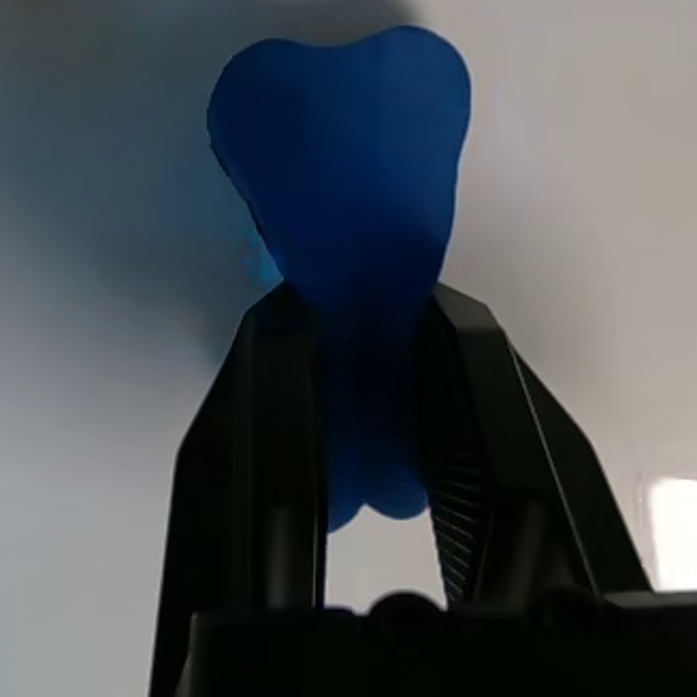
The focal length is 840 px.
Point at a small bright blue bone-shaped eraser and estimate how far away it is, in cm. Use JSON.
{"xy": [337, 141], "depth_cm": 12.5}
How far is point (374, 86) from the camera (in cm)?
12.6
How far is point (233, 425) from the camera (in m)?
0.096
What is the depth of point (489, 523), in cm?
9.2
